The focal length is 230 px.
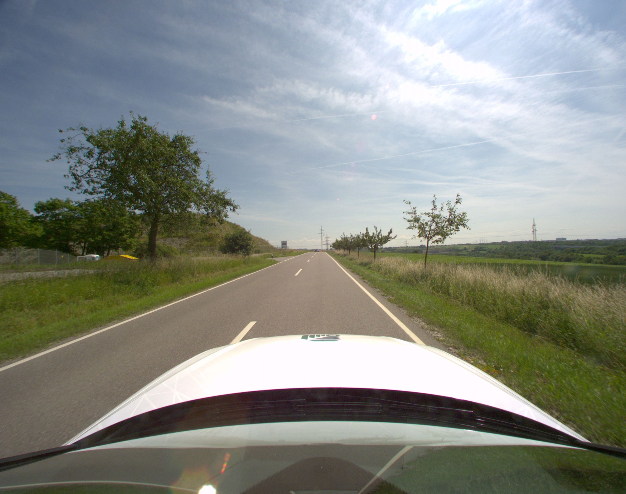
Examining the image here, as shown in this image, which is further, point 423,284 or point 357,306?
point 423,284

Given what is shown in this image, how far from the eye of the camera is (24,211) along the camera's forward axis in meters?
43.6

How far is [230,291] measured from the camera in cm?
873

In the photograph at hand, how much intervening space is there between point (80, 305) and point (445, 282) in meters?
11.2

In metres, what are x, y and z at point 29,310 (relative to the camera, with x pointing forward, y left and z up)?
(5.73, 7.03, -1.57)

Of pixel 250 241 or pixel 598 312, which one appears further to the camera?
pixel 250 241

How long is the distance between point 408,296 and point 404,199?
7.05 meters

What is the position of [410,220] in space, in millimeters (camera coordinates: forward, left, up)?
(12127, -4832, 1310)

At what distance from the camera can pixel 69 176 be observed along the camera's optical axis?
28.9 ft

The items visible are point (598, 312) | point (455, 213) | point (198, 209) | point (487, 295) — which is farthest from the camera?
point (198, 209)

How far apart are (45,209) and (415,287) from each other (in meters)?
53.6

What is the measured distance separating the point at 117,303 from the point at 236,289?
141 inches

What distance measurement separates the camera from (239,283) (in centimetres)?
1069

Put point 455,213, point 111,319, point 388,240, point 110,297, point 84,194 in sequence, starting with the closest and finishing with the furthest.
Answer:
point 111,319 → point 110,297 → point 84,194 → point 455,213 → point 388,240

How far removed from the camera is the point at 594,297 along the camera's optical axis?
4564 mm

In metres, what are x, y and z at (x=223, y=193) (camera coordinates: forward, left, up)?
(15.00, 6.05, 3.29)

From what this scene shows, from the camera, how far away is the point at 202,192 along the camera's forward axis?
1312 cm

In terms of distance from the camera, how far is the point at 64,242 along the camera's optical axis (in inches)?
1439

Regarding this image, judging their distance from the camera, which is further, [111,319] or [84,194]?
[84,194]

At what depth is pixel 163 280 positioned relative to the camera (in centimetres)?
1027

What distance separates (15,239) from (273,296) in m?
59.1

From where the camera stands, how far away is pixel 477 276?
7407 mm

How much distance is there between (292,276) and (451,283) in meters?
7.41
